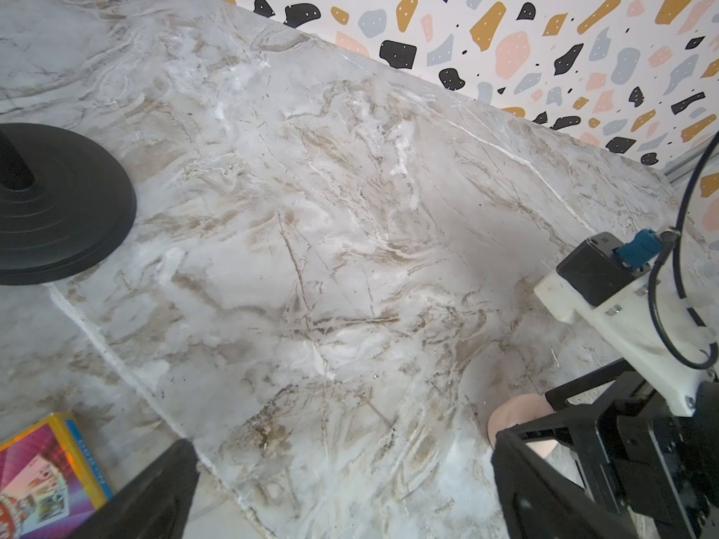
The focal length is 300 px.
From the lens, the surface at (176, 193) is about 0.243 m away.
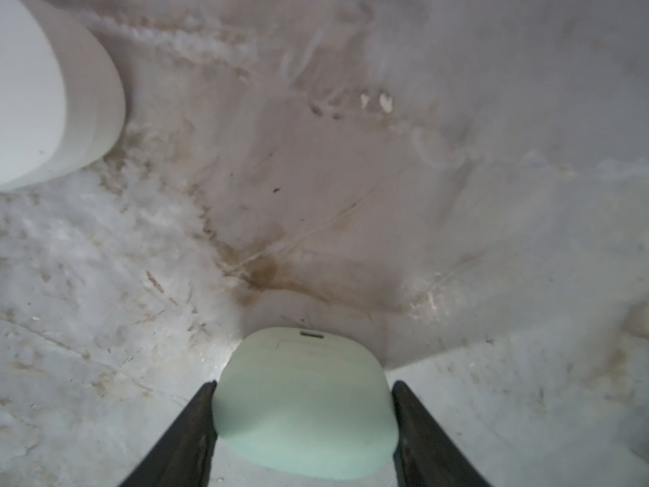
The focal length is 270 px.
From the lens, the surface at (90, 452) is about 0.134 m away.
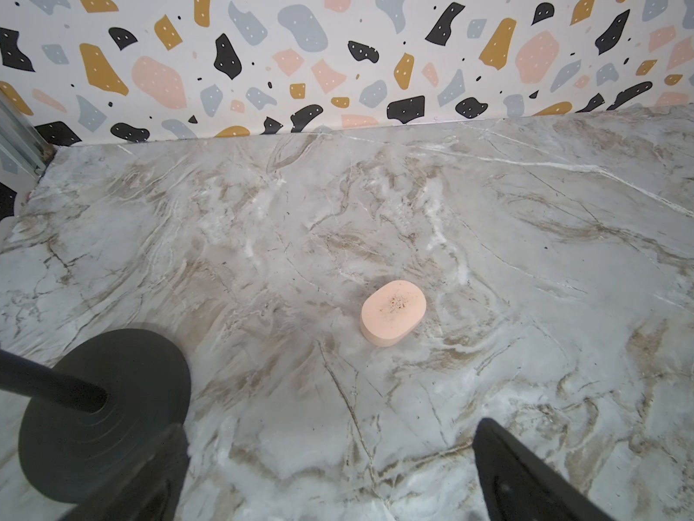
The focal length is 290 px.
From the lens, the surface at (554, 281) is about 0.297 m away.
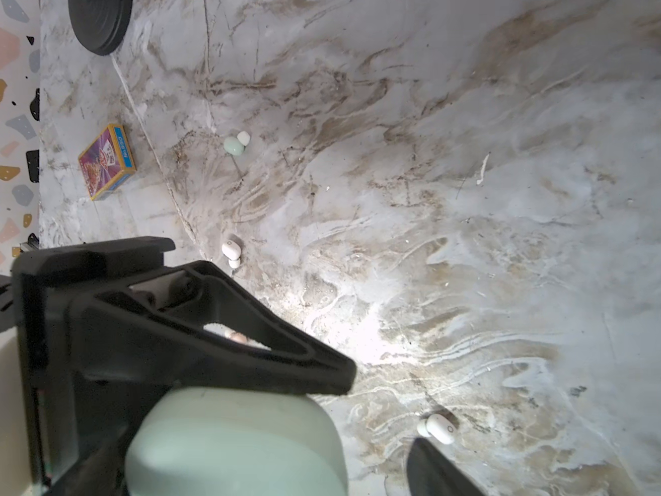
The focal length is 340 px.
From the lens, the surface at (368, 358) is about 0.300 m away.
